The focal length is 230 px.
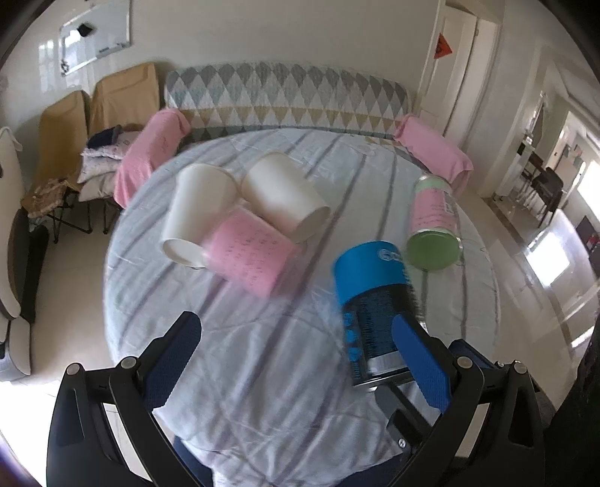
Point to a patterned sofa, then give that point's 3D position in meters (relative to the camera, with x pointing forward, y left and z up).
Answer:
(285, 97), at (1.081, 0.047, 0.816)

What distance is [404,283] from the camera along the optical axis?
155 millimetres

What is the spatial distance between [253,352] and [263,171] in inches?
6.70

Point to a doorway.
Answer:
(461, 64)

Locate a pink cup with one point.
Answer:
(251, 251)

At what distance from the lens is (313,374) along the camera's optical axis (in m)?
0.159

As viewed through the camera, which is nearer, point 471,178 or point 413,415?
point 413,415

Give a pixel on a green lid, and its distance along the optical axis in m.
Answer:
[433, 251], 0.216 m

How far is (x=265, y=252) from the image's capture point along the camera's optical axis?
6.66 inches

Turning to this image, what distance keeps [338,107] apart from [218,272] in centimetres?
134.1

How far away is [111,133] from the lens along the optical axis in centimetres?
80.5

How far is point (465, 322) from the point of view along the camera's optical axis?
0.193 meters

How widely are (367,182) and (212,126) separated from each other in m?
1.076

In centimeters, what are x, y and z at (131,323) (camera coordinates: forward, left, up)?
(16.3, 14.7, -7.0)

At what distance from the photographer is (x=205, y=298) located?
19.1 cm

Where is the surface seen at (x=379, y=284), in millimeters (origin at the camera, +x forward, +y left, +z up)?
(153, -60, -26)

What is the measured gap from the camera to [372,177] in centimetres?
34.6

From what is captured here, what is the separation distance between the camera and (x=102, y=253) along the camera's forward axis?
3.269 feet

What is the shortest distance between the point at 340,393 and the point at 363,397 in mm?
20

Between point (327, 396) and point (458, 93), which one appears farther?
point (458, 93)
